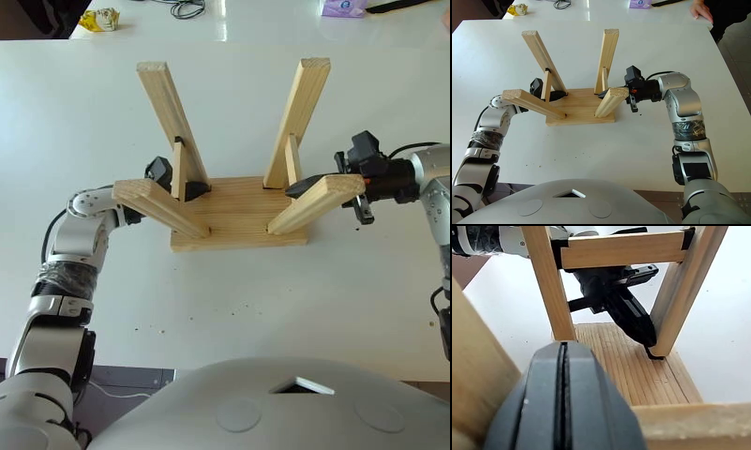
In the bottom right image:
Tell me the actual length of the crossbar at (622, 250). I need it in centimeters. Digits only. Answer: 10.4
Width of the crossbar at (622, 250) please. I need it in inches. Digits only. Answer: 1.0
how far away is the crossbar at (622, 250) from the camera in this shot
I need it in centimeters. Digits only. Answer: 20.6
